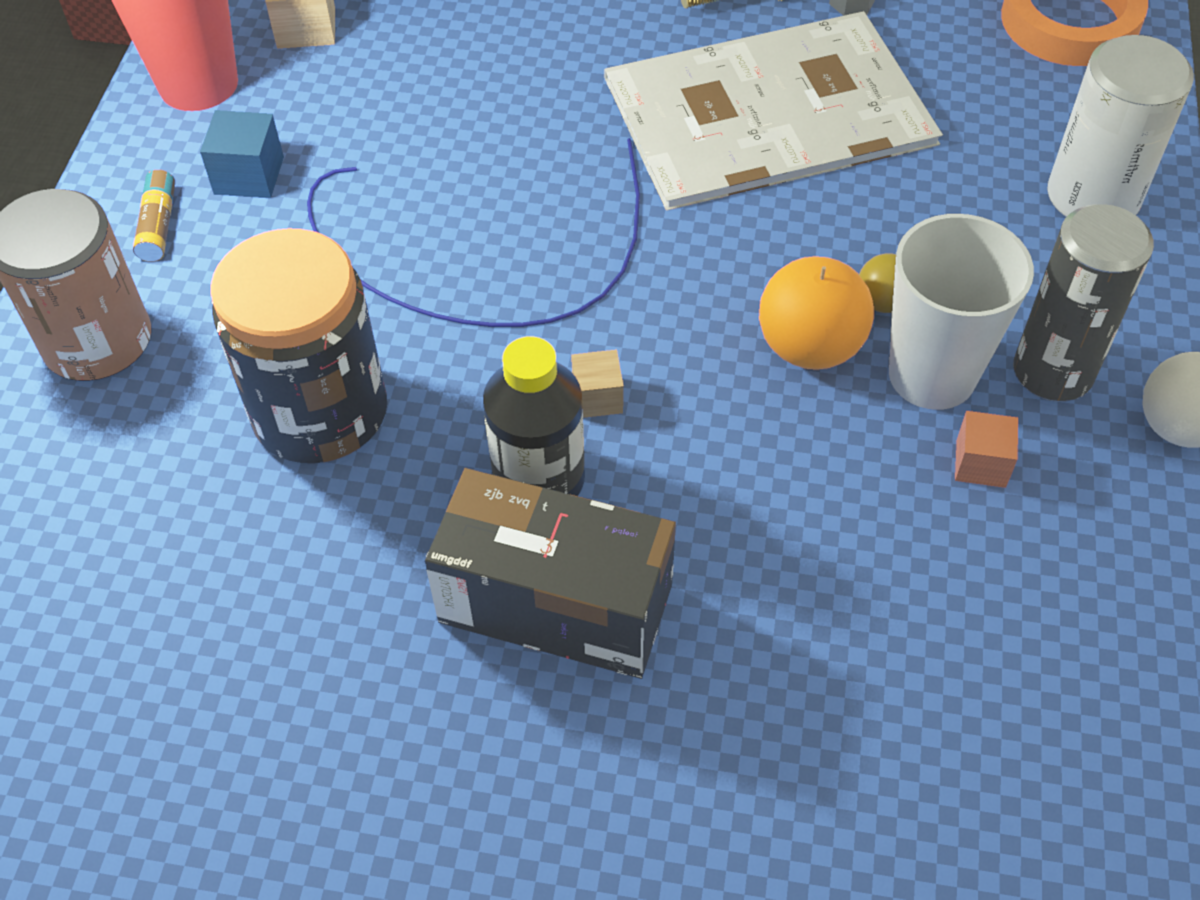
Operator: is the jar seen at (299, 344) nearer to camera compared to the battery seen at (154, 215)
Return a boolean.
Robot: True
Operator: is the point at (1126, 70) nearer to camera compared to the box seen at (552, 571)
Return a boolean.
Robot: False
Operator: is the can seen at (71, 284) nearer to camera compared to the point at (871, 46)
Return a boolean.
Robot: True
